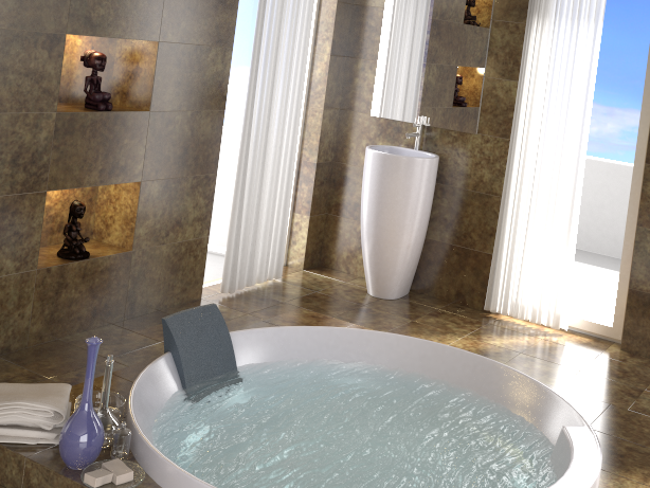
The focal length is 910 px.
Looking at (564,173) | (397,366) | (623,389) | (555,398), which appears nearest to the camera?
(555,398)

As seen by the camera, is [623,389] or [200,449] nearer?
[200,449]

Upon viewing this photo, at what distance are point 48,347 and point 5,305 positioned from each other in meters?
0.31

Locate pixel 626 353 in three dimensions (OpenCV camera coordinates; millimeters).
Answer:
(1701, 607, 5294)

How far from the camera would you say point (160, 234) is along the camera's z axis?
498 cm

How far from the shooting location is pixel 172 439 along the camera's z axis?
11.5 ft

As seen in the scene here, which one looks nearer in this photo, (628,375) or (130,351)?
(130,351)

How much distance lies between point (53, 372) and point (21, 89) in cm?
121

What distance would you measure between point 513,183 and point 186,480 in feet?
10.3

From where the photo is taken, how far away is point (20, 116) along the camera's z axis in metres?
4.04

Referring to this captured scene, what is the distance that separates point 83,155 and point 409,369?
1816mm

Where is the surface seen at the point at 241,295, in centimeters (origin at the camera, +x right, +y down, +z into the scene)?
(-48, 28, 554)

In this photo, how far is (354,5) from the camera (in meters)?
5.99

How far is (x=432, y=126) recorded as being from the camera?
5.78 meters

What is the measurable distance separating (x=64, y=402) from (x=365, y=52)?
11.1ft

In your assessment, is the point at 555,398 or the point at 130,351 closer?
the point at 555,398

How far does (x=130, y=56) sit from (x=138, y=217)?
0.82m

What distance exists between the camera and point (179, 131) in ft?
16.1

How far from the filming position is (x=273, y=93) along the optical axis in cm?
542

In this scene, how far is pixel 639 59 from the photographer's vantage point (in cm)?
1930

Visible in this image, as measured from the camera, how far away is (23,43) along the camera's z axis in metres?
3.94

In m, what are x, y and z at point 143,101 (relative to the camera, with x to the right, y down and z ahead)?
(-0.92, -0.72, 4.69)

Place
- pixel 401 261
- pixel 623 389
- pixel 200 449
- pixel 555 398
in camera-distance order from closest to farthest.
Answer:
pixel 200 449, pixel 555 398, pixel 623 389, pixel 401 261
